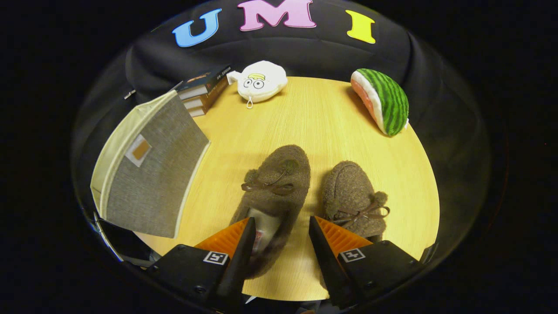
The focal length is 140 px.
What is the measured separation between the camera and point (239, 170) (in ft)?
0.88

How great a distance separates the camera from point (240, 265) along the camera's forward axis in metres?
0.06

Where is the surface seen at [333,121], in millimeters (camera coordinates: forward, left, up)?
(333, -127, 118)

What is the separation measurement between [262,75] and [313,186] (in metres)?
0.37

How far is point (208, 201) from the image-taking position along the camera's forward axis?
0.763ft

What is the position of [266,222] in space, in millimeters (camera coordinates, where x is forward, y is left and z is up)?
(144, 18, -75)

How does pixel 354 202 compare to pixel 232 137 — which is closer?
pixel 354 202

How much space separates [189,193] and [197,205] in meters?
0.04

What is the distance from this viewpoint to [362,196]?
154 mm

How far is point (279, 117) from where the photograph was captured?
0.35 metres

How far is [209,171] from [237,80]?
0.33m

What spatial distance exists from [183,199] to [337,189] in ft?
0.92

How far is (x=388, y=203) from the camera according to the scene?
0.20 metres

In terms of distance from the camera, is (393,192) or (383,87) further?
(383,87)

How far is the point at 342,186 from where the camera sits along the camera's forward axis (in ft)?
0.57

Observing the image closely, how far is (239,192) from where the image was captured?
24.0 cm

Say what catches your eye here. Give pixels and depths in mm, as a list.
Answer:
- white plush toy (260,81): 338 mm
- round pale-wood counter (331,122): 333 mm
- watermelon-slice plush (386,101): 249 mm

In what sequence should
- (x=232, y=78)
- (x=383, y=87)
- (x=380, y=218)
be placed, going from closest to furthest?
(x=380, y=218)
(x=383, y=87)
(x=232, y=78)
